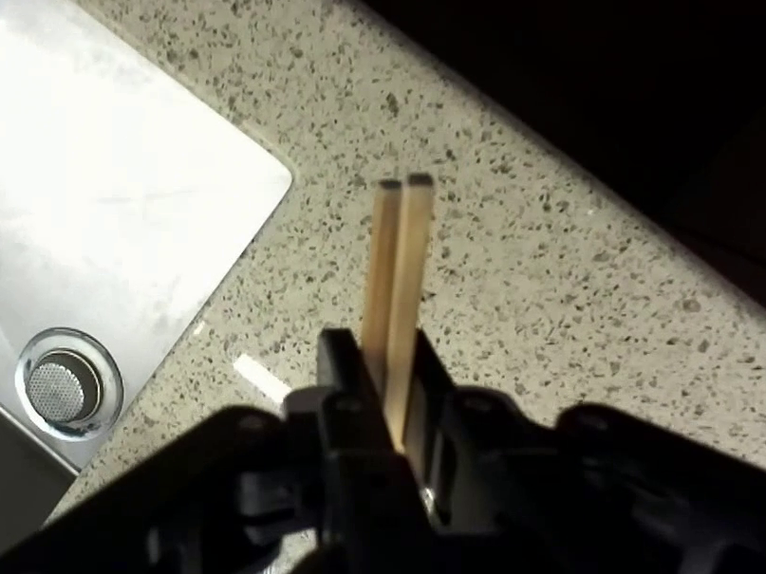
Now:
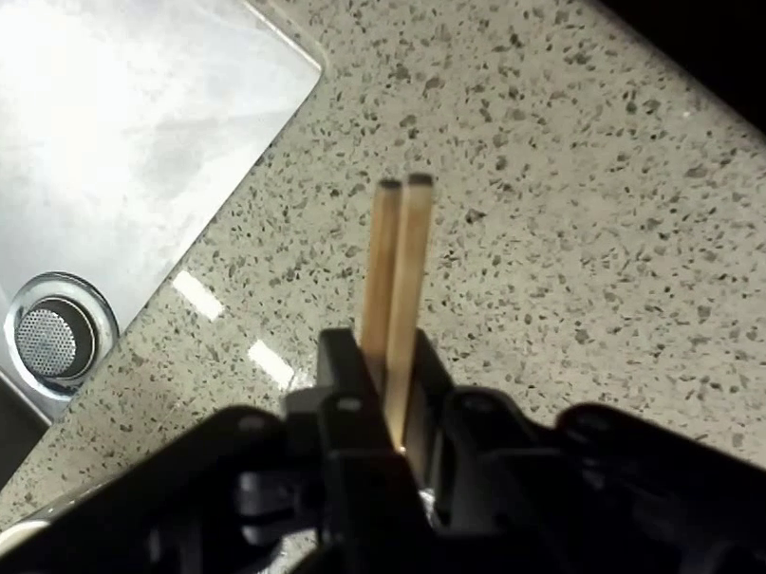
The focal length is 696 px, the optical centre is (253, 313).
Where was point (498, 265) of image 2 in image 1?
[449, 334]
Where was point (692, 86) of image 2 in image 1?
[594, 189]
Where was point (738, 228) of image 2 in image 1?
[637, 300]
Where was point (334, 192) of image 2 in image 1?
[309, 278]
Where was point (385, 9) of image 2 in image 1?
[342, 129]
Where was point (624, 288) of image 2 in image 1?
[551, 350]
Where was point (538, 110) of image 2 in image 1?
[473, 210]
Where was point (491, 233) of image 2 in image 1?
[441, 309]
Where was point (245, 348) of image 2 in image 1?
hidden
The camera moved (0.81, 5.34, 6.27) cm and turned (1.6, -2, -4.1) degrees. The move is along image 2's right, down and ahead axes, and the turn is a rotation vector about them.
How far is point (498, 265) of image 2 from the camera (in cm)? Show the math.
In image 1: (449, 334)
Lens distortion: small
Without the rotation = (449, 334) rotated by (-1.6, 2, 4.1) degrees = (473, 369)
Parallax in y = 369 − 265 = 104 px
Pixels from centre = 369 − 313 = 56 px
Depth = (focal length × move down − pixels from centre × move ahead) / parallax = (696 × 5.34 − 56 × 6.27) / 104 = (3716.64 − 351.12) / 104 = 3365.52 / 104 = 32.4 cm
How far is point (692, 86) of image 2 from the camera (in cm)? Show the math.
In image 1: (594, 189)
Lens distortion: small
Without the rotation = (594, 189) rotated by (-1.6, 2, 4.1) degrees = (631, 233)
Parallax in y = 233 − 86 = 147 px
Pixels from centre = 233 − 313 = -80 px
Depth = (focal length × move down − pixels from centre × move ahead) / parallax = (696 × 5.34 − (-80) × 6.27) / 147 = (3716.64 − (-501.6)) / 147 = 4218.24 / 147 = 28.7 cm
